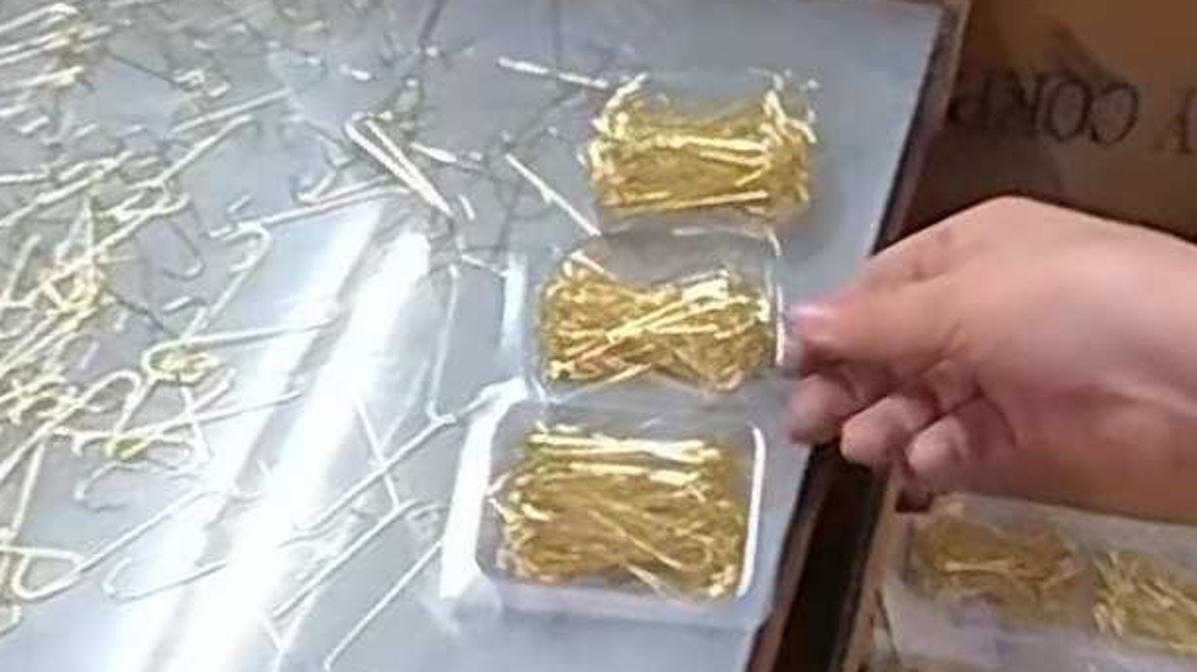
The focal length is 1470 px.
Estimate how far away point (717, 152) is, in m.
0.473
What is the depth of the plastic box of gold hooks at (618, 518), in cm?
42.0
